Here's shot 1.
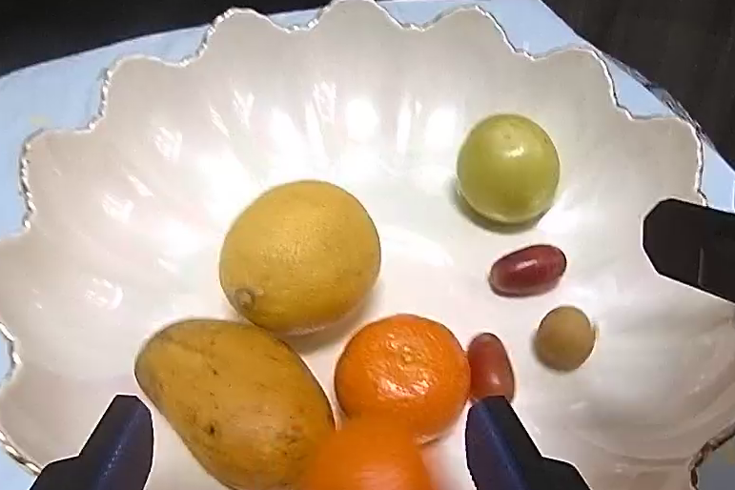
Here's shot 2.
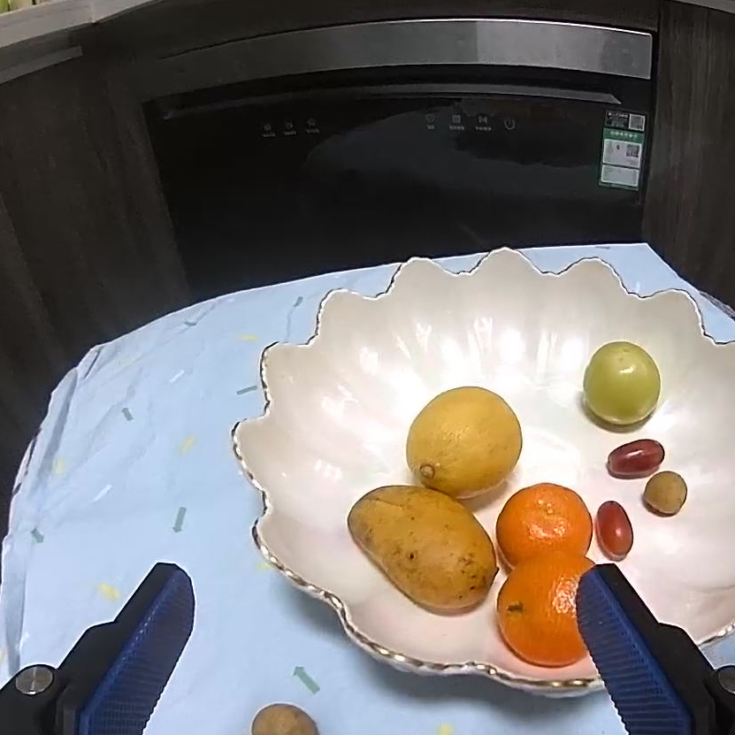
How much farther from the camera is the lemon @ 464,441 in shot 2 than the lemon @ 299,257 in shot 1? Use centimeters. 5.6 cm
